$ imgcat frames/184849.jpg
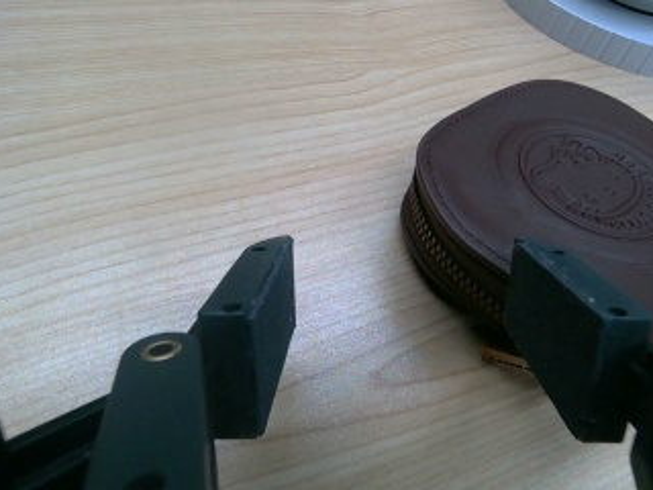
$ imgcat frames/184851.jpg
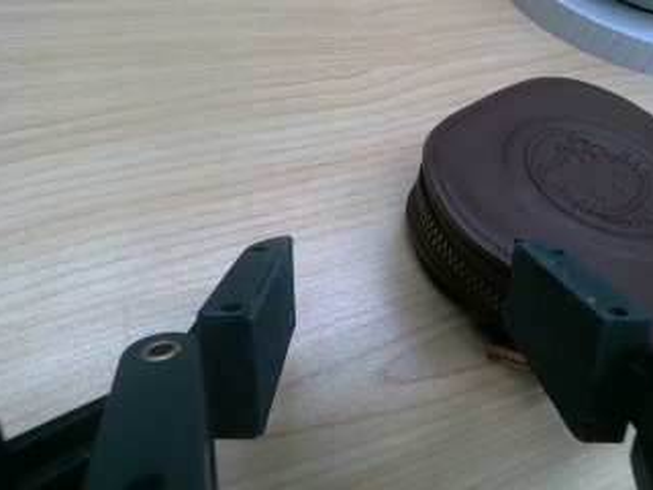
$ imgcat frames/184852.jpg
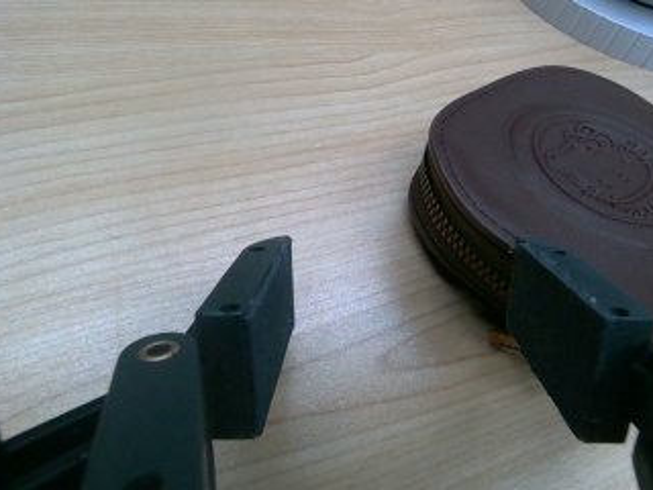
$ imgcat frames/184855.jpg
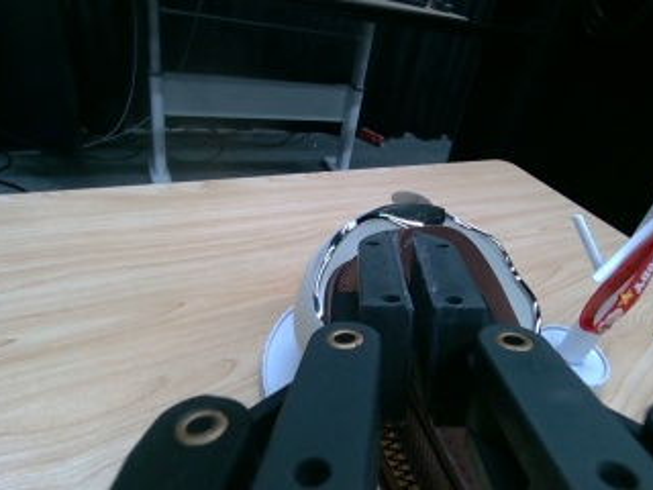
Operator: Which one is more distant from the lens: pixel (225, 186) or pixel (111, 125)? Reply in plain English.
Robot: From the camera's viewpoint, the farther of pixel (225, 186) and pixel (111, 125) is pixel (111, 125).
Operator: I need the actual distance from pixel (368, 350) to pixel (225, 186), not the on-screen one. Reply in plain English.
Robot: A straight line from pixel (368, 350) to pixel (225, 186) would be 42.2cm long.
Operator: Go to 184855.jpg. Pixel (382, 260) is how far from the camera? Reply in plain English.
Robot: The camera sees pixel (382, 260) at a depth of 9.5cm.
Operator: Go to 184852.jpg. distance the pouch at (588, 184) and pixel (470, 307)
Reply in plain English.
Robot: The pouch at (588, 184) and pixel (470, 307) sit about 4.9cm from each other.
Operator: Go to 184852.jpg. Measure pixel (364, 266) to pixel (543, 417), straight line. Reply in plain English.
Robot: The Euclidean distance from pixel (364, 266) to pixel (543, 417) measures 6.5cm.
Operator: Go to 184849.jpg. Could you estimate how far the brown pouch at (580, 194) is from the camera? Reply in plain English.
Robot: The depth of the brown pouch at (580, 194) is 12.5cm.
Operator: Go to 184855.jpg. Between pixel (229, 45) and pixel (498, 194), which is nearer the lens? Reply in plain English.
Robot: Of pixel (229, 45) and pixel (498, 194), the one nearer the lens is pixel (498, 194).
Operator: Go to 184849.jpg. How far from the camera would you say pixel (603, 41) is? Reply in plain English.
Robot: The estimated depth of pixel (603, 41) from the camera is 21.8cm.
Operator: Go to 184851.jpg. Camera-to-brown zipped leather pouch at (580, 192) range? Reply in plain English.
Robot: The camera sees the brown zipped leather pouch at (580, 192) at a depth of 12.4cm.
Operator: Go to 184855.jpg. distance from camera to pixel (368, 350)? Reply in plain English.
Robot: Seen from the camera, pixel (368, 350) lies at a depth of 6.8cm.
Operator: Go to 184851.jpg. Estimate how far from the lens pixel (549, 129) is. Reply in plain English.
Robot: As far as I can tell, pixel (549, 129) is 14.0cm from the camera.
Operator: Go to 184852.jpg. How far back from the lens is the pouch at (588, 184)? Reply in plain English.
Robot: The camera sees the pouch at (588, 184) at a depth of 12.1cm.
